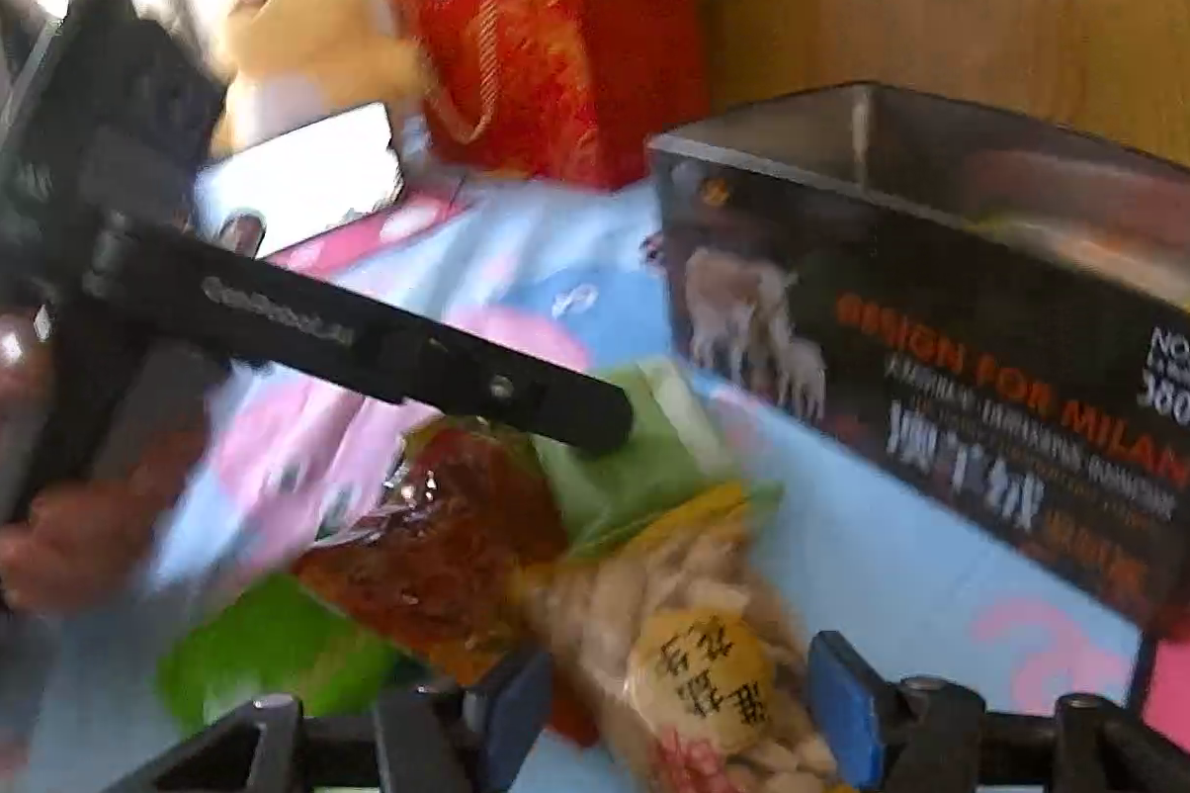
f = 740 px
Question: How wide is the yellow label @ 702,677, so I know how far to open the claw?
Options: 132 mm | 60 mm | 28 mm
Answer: 28 mm

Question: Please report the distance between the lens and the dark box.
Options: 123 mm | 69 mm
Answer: 123 mm

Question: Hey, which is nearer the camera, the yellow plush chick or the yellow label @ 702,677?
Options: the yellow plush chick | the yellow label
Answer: the yellow label

